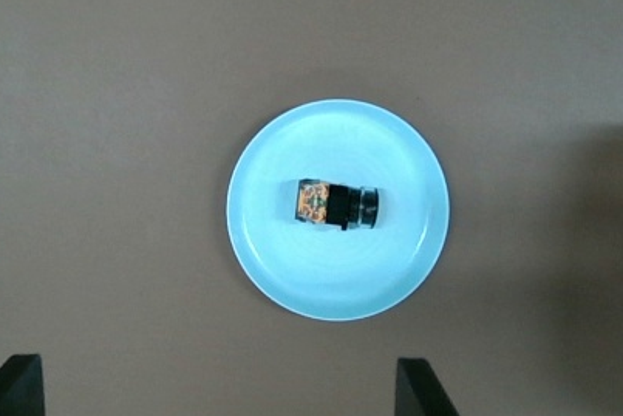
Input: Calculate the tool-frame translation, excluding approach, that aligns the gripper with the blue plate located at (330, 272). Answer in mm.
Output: Right by 73 millimeters; down by 63 millimeters
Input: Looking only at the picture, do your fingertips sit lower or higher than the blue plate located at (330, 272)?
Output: Lower
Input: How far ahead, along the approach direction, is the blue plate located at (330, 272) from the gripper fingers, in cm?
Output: 35.1 centimeters
